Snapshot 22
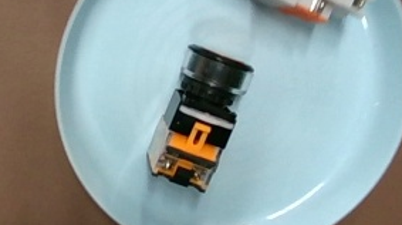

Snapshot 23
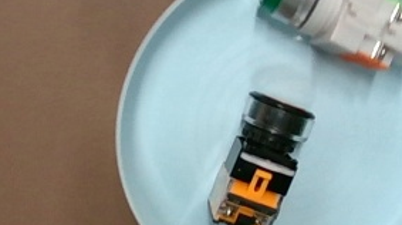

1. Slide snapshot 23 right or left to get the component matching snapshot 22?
left
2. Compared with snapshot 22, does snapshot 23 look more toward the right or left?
left
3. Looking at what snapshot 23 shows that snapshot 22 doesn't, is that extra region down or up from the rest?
up
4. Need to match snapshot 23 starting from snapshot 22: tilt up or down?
up
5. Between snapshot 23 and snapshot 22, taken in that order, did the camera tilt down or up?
down
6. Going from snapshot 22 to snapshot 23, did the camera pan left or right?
left
